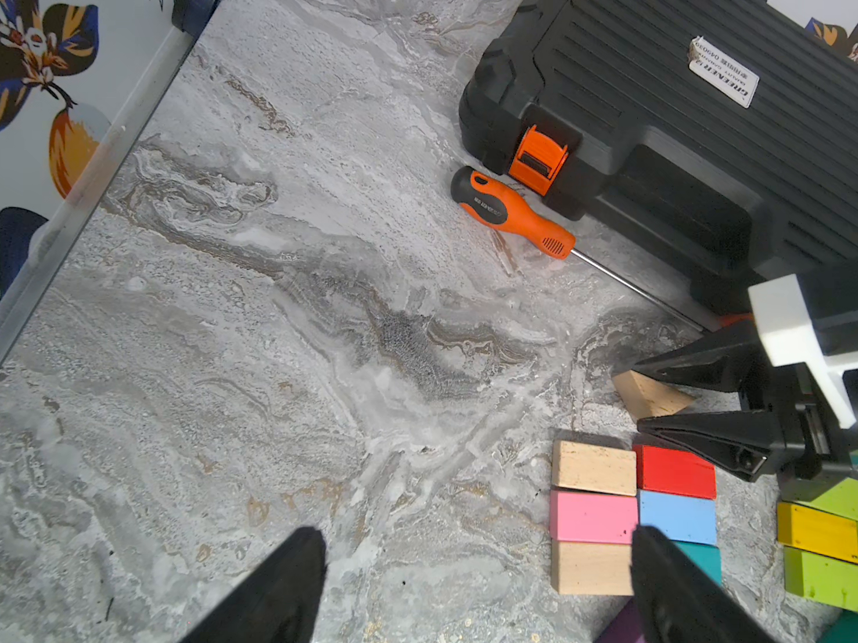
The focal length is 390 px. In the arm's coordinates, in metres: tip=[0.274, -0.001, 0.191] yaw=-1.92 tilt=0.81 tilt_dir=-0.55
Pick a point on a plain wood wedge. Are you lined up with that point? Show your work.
Plain wood wedge: pixel (649, 393)
Where the gripper would land if lowered vertically: (424, 499)
Offset right in the picture ~ 0.162 m
Offset up in the picture ~ 0.069 m
Picture right, in the arm's axes = (cos(yaw), sin(yaw)) = (cos(-1.92), sin(-1.92)) = (-0.342, -0.940)
Picture up, in the arm's axes = (-sin(yaw), cos(yaw)) = (0.940, -0.342)
Move = offset right * picture right + offset up * picture up = 0.162 * (-0.342, -0.940) + 0.069 * (0.940, -0.342) = (0.009, -0.176) m
Goal = tip + move = (0.274, -0.001) + (0.009, -0.176) = (0.283, -0.177) m
Length of the move = sqrt(0.009**2 + (-0.176)**2) = 0.176 m
Lined up (within 0.02 m)? 0.176 >= 0.02, so no
